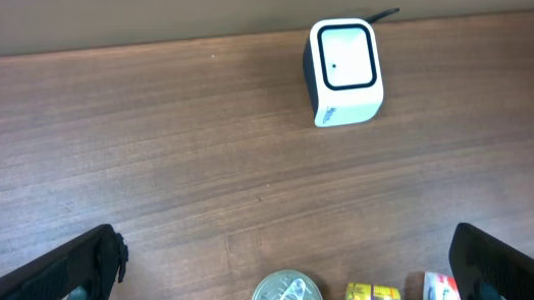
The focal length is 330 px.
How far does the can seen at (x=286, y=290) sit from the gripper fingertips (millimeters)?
281
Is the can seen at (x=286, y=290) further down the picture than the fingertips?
yes
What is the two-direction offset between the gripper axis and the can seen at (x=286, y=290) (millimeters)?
right by 1 and down by 231
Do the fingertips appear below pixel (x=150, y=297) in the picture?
no
